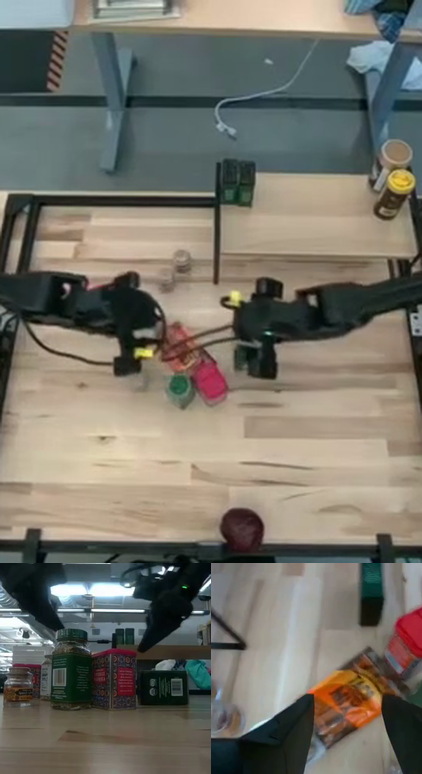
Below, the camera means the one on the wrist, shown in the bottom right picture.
Could you work out the distance between the point at (377, 718) and the point at (364, 751)? Use cm. Format: JSON
=> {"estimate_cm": 4.2}
Which one's nearer, the orange packet near (345, 700) or the point at (419, 624)? Format: JSON
=> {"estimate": "point at (419, 624)"}
Estimate how far from the lens the point at (312, 692) is. Use cm. Format: JSON
=> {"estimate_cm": 23.5}
Depth estimate for the point at (247, 611), please. Use cm. Format: JSON
=> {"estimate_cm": 32.1}
I'm trying to tell which is farther from the camera, the point at (297, 653) or the point at (364, 751). Format: JSON
=> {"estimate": "point at (297, 653)"}
Could you estimate how far the point at (377, 718) is from the camera? Use cm. Format: JSON
=> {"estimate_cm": 22.8}
From this vantage point, how far off is the point at (404, 692)? Use cm. Format: JSON
=> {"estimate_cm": 23.1}
how far is it the orange packet near (345, 700) to the point at (247, 611)
Use cm. Format: JSON
=> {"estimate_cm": 22.2}
